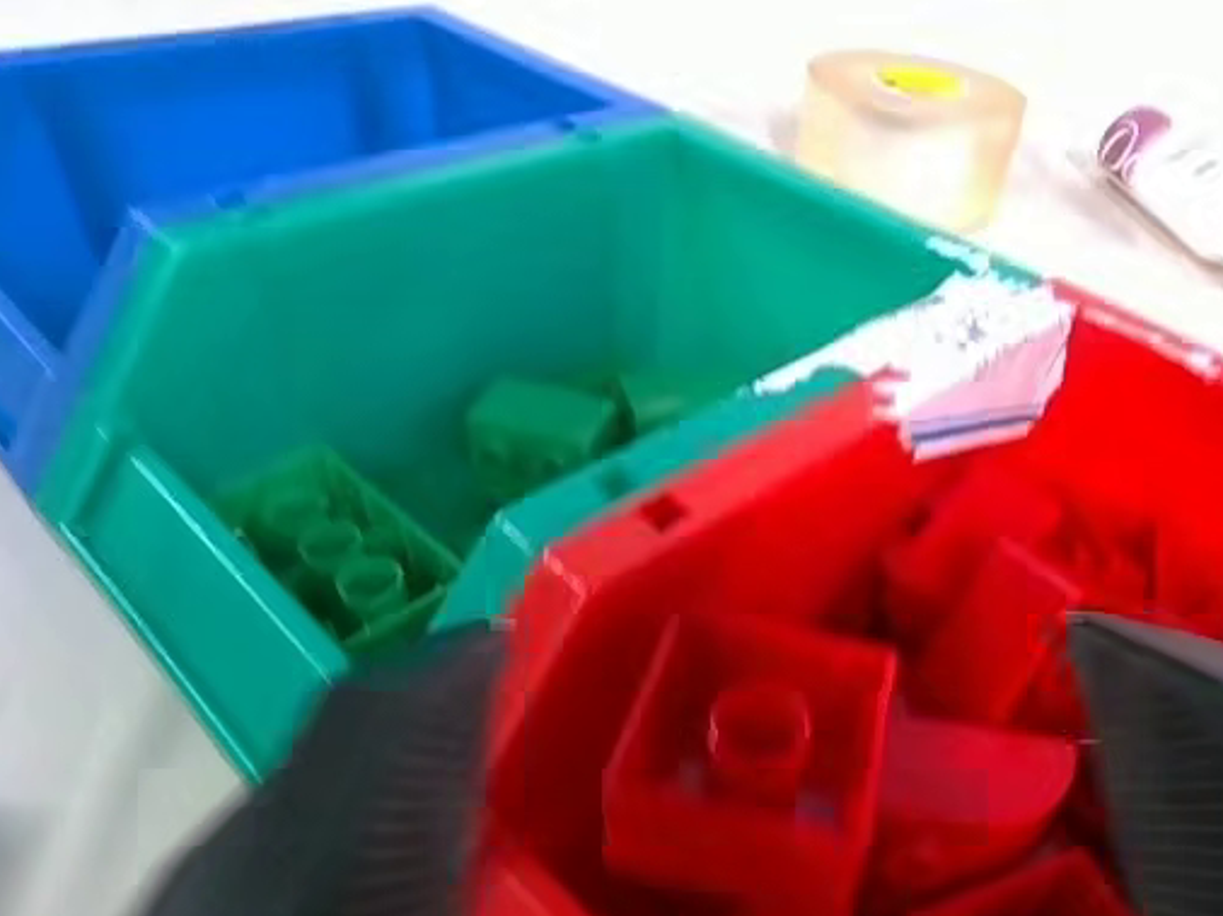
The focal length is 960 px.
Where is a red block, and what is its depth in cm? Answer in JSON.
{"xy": [743, 774], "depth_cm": 13.2}
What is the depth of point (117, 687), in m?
0.208
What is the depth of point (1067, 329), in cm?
21.1
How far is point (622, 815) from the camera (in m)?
0.131
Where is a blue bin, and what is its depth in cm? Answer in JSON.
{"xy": [124, 138], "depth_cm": 27.7}
